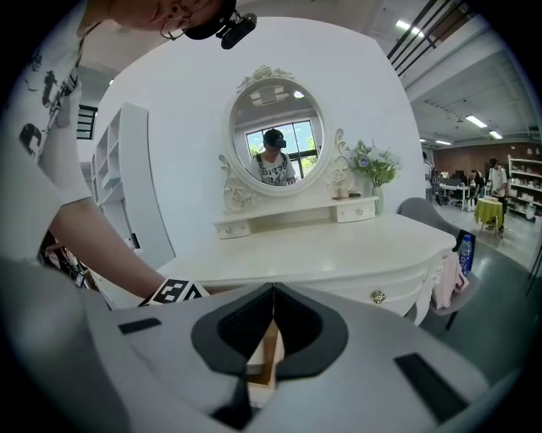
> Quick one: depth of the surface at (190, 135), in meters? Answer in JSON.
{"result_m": 0.606}
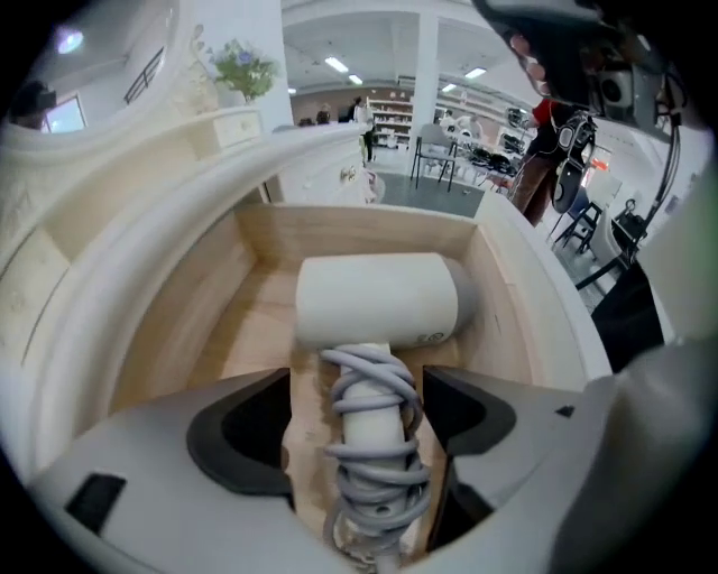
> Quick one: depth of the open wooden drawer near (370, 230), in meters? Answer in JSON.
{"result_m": 0.153}
